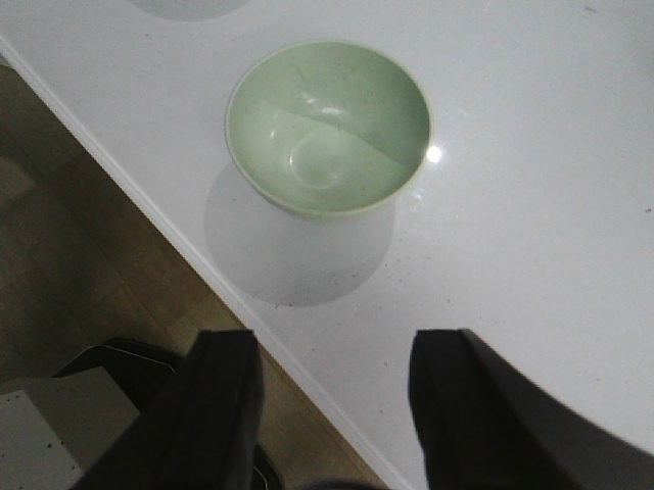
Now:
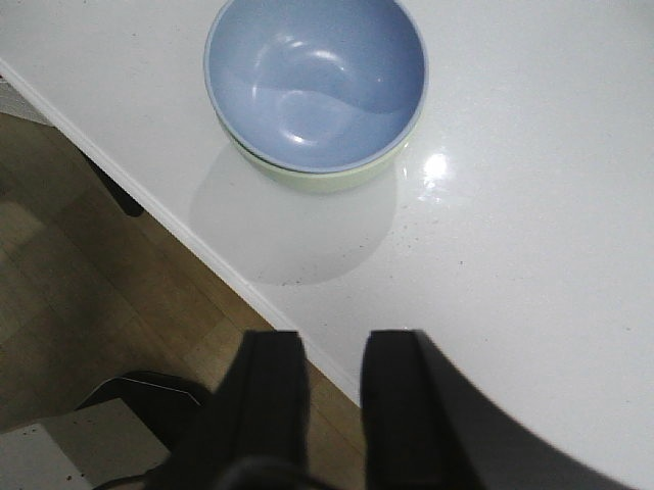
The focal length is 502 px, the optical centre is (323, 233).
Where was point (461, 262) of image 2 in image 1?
[448, 300]
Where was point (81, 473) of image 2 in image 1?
[61, 441]
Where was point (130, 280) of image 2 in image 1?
[119, 247]
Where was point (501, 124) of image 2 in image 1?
[501, 164]
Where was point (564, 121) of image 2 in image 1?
[562, 168]
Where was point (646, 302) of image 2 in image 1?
[616, 356]
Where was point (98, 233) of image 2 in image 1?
[90, 197]
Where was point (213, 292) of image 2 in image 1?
hidden
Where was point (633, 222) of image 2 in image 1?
[614, 275]
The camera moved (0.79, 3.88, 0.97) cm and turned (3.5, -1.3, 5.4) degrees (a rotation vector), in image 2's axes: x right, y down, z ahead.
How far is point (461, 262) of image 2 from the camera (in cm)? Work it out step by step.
In image 1: (448, 300)
Lens distortion: small
With the camera's turn undone = (448, 300) rotated by (-3.5, 1.3, -5.4) degrees = (469, 319)
Shift in y = 319 − 262 = 57 px
Pixels from centre = 319 − 233 = 86 px
Depth = (focal length × move down − pixels from centre × move ahead) ÷ shift = (502 × 3.88 − 86 × 0.97) ÷ 57 = (1947.76 − 83.42) ÷ 57 = 1864.34 ÷ 57 = 32.7 cm
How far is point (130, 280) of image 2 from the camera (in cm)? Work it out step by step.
In image 1: (119, 247)
Lens distortion: small
With the camera's turn undone = (119, 247) rotated by (-3.5, 1.3, -5.4) degrees = (135, 296)
Shift in y = 296 − 280 = 16 px
Pixels from centre = 296 − 233 = 63 px
Depth = (focal length × move down − pixels from centre × move ahead) ÷ shift = (502 × 3.88 − 63 × 0.97) ÷ 16 = (1947.76 − 61.11) ÷ 16 = 1886.65 ÷ 16 = 117.9 cm
